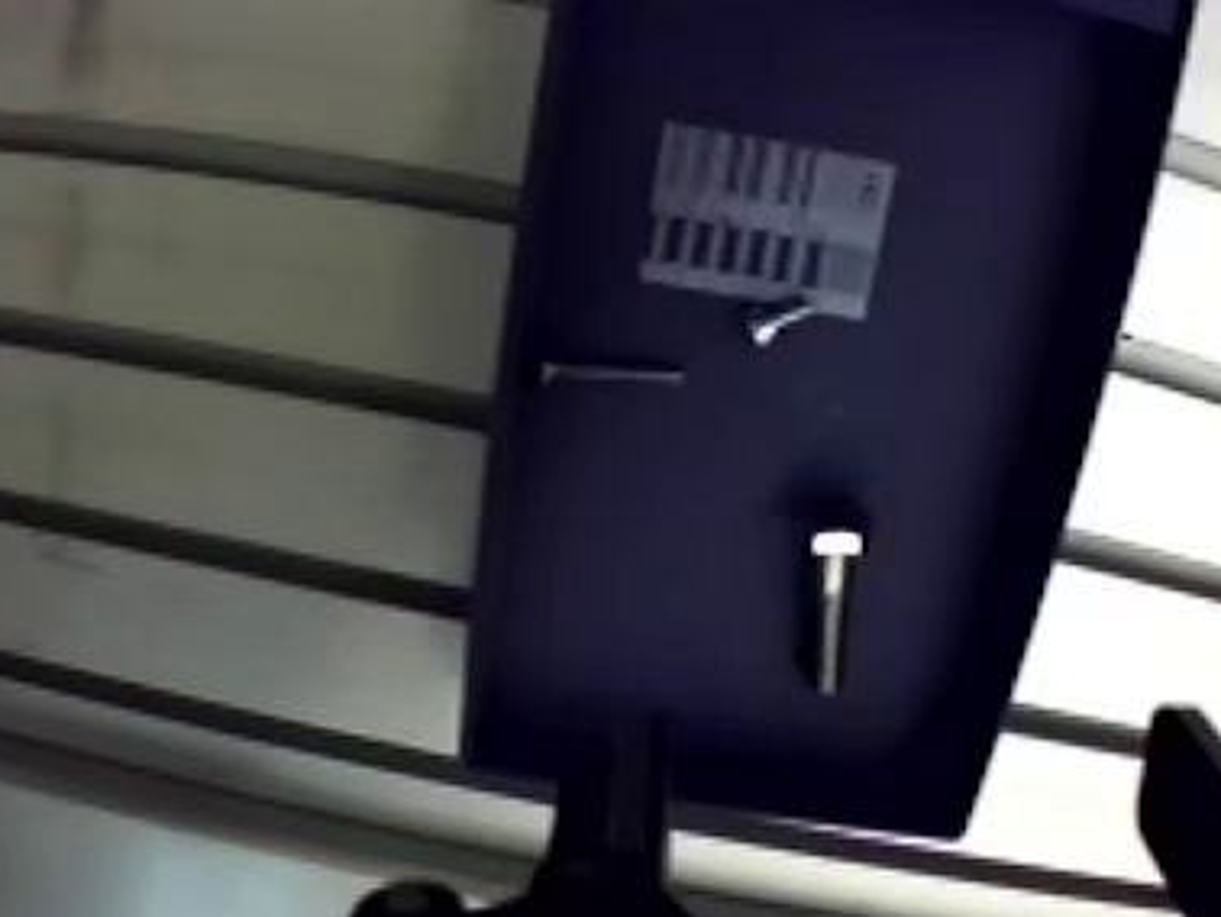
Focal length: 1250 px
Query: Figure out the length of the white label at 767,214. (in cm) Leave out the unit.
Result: 5.0
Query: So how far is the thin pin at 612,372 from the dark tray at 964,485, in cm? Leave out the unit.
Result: 8.6
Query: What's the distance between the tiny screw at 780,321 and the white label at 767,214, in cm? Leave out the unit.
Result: 2.4
